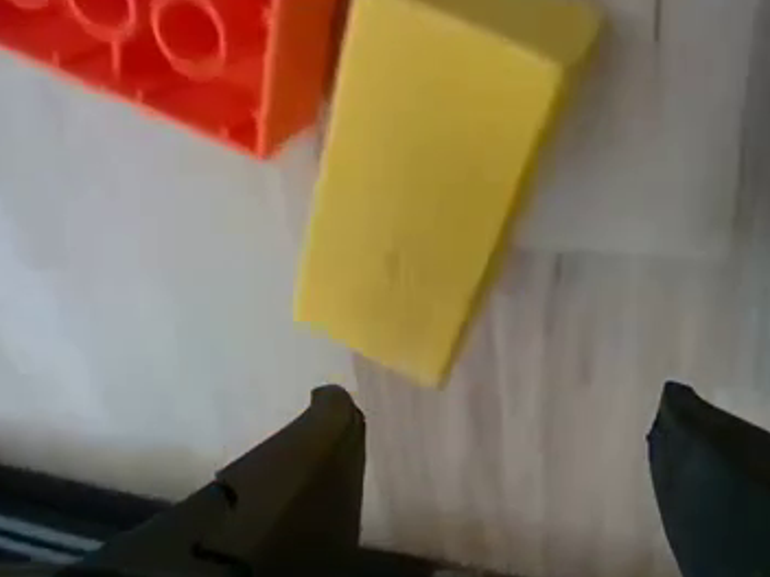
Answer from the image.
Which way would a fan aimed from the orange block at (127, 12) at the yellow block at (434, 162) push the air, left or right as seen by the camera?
Right
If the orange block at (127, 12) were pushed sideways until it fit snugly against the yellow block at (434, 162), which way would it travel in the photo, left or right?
Right
